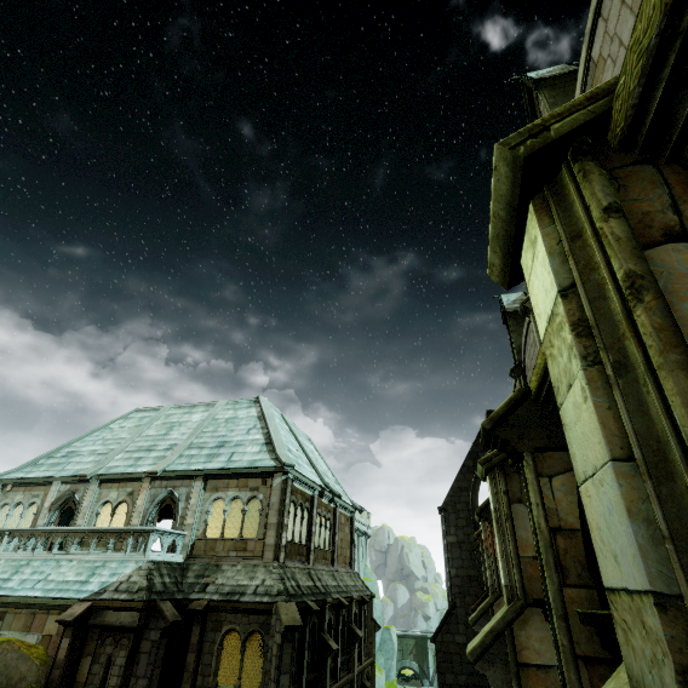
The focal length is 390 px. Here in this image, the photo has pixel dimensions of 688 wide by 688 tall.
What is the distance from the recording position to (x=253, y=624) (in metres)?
14.7

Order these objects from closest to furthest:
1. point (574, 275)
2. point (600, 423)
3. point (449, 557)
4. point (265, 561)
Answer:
point (600, 423), point (574, 275), point (265, 561), point (449, 557)

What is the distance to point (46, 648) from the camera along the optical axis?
14.3m

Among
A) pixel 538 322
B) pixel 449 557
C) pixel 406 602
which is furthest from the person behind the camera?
pixel 406 602

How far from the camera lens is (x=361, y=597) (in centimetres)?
2420

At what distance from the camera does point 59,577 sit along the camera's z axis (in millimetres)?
15878

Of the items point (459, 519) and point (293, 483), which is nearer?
point (293, 483)

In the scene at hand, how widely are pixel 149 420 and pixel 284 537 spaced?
1406cm

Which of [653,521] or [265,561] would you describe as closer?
[653,521]

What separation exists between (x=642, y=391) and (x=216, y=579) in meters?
19.1

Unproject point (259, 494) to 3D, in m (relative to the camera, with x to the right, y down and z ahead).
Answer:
(-4.02, 7.28, 18.50)

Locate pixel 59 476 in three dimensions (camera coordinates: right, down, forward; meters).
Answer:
(-15.96, 7.53, 22.09)

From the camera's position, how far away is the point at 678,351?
48.5 inches

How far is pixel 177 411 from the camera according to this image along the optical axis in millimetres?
27209

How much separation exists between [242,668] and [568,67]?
23.5m

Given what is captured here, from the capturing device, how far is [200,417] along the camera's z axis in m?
25.6

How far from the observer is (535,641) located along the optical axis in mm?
5406

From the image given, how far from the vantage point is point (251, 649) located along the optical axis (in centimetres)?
1907

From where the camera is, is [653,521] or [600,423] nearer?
[653,521]

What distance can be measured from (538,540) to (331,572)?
2166 cm

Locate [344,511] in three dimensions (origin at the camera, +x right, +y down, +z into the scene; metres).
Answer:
(0.06, 12.02, 27.23)

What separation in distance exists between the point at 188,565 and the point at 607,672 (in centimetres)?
1852

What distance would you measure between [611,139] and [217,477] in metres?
20.7
